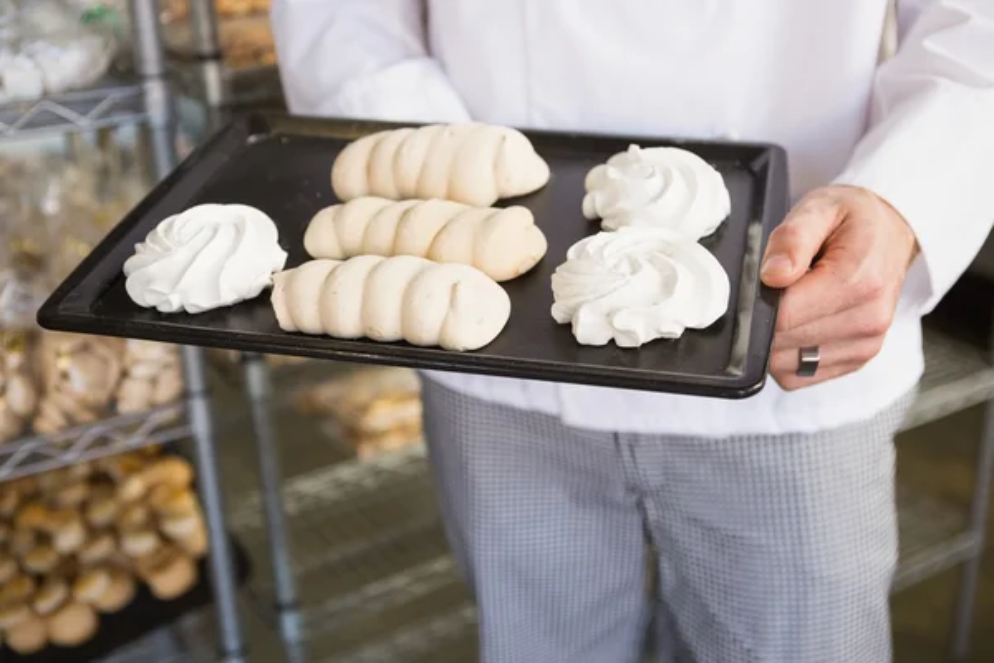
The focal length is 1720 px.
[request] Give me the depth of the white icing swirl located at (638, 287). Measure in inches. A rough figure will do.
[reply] 40
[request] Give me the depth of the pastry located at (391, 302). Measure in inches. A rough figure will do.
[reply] 40
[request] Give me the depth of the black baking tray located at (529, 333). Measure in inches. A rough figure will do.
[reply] 40
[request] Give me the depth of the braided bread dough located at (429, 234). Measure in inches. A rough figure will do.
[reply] 43
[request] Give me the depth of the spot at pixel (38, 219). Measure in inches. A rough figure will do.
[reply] 56
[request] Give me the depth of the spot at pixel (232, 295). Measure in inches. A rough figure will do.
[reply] 41
